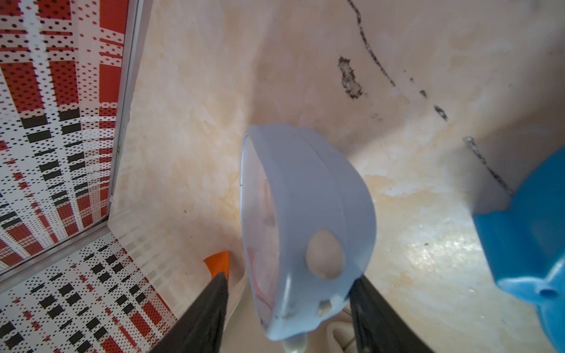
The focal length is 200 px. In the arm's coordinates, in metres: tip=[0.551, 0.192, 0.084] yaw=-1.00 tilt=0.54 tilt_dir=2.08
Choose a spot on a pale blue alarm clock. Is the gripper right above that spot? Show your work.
Pale blue alarm clock: at (305, 214)
Spot straight below the gripper: (285, 286)
Gap right in the image ≈ 0.010 m
Gap up in the image ≈ 0.043 m
Image right, in the arm's axes = (cos(yaw), sin(yaw)) = (cos(-1.00), sin(-1.00)) = (0.540, -0.841)
Image up, in the arm's axes = (-sin(yaw), cos(yaw)) = (0.841, 0.540)
Move = gap right * image right + gap up * image up = 0.010 * (0.540, -0.841) + 0.043 * (0.841, 0.540) = (0.042, 0.015) m
New position = tip + move = (0.551, 0.192) + (0.042, 0.015) = (0.593, 0.207) m
Distance to move = sqrt(0.042^2 + 0.015^2) = 0.045 m
Lined up (within 0.02 m)? 0.045 >= 0.02, so no
